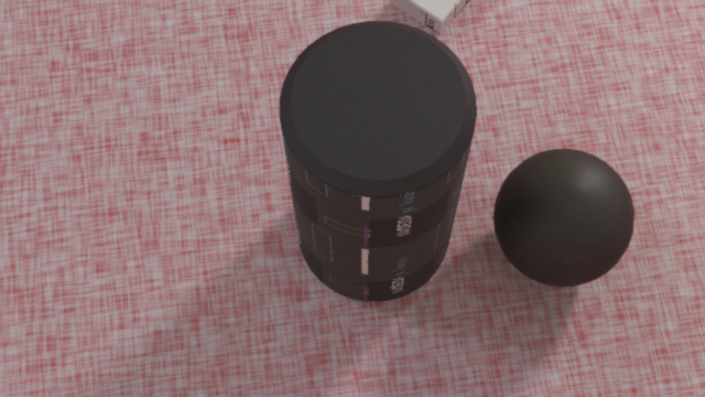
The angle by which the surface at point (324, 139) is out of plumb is 90°.
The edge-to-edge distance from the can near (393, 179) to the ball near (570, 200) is 0.6 inches.
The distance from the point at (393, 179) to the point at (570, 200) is 3.9 inches.
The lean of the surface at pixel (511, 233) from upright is 23°.
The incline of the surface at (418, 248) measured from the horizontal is 90°.
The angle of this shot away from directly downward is 23°.
